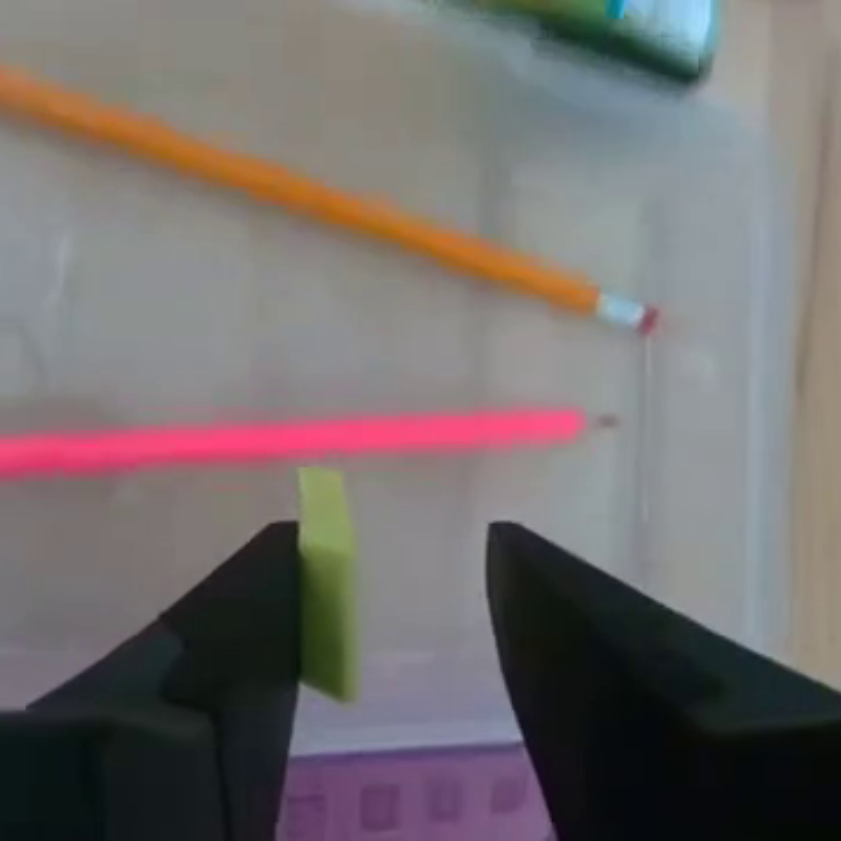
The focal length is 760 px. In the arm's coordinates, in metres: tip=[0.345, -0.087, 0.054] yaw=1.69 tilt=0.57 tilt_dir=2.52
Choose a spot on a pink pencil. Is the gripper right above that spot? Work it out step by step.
Pink pencil: pixel (162, 445)
Where the gripper would land: (278, 533)
Offset right in the picture ~ -0.025 m
Offset up in the picture ~ 0.018 m
Picture right, in the arm's axes = (cos(yaw), sin(yaw)) = (cos(1.69), sin(1.69)) = (-0.119, 0.993)
Picture up, in the arm's axes = (-sin(yaw), cos(yaw)) = (-0.993, -0.119)
Move = offset right * picture right + offset up * picture up = -0.025 * (-0.119, 0.993) + 0.018 * (-0.993, -0.119) = (-0.015, -0.027) m
Target = tip + move = (0.345, -0.087) + (-0.015, -0.027) = (0.330, -0.114) m
Distance to move = sqrt((-0.015)**2 + (-0.027)**2) = 0.031 m
Lined up (within 0.02 m)? 0.031 >= 0.02, so no
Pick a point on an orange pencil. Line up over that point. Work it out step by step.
Orange pencil: pixel (255, 174)
Where the gripper would land: (278, 533)
Offset right in the picture ~ -0.007 m
Offset up in the picture ~ 0.074 m
Picture right, in the arm's axes = (cos(yaw), sin(yaw)) = (cos(1.69), sin(1.69)) = (-0.119, 0.993)
Picture up, in the arm's axes = (-sin(yaw), cos(yaw)) = (-0.993, -0.119)
Move = offset right * picture right + offset up * picture up = -0.007 * (-0.119, 0.993) + 0.074 * (-0.993, -0.119) = (-0.073, -0.016) m
Target = tip + move = (0.345, -0.087) + (-0.073, -0.016) = (0.272, -0.103) m
Distance to move = sqrt((-0.073)**2 + (-0.016)**2) = 0.075 m
Lined up before moving (within 0.02 m)? 0.075 >= 0.02, so no
